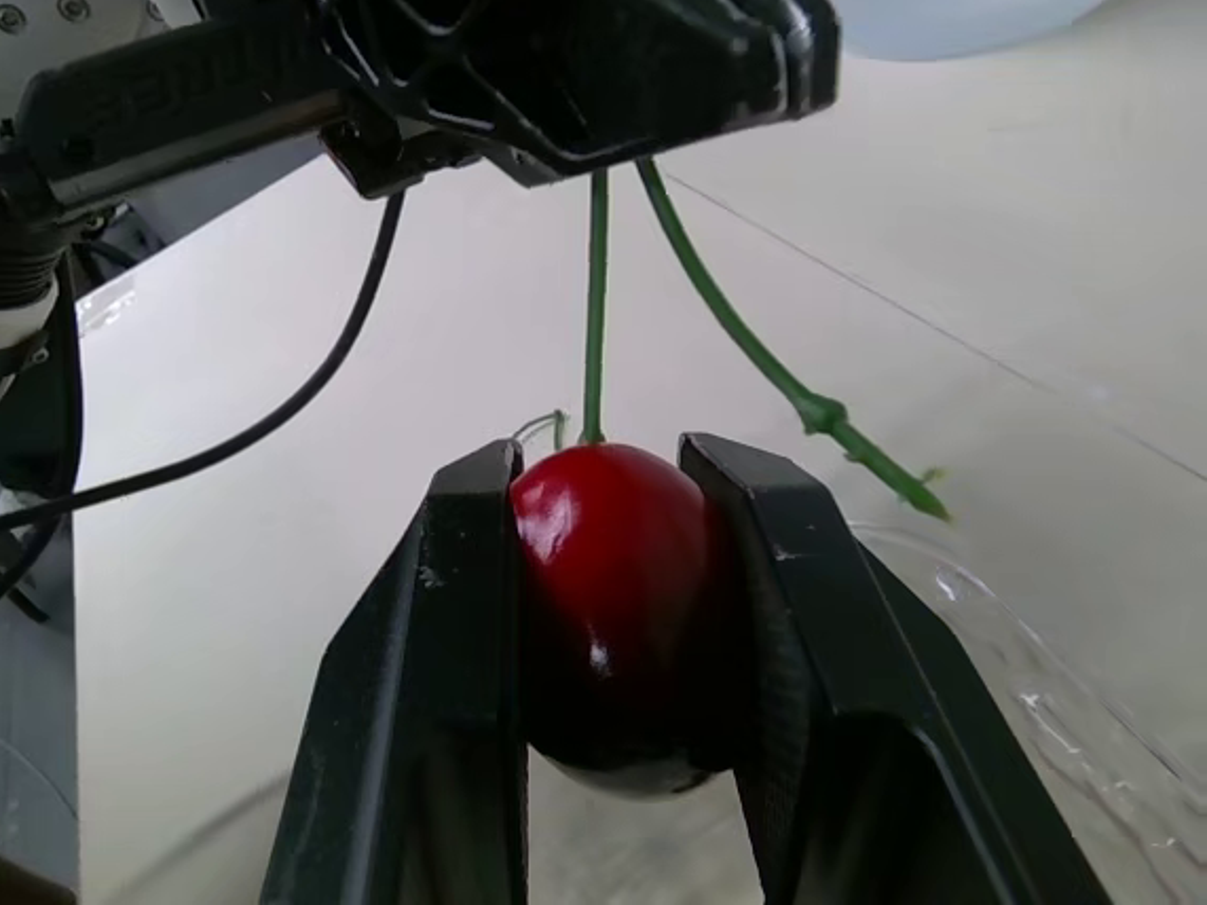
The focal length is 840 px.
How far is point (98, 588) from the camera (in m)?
0.40
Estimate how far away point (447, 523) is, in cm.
7.4
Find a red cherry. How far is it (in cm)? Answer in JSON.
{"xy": [637, 656], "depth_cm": 6.8}
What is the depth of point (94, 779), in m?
0.33
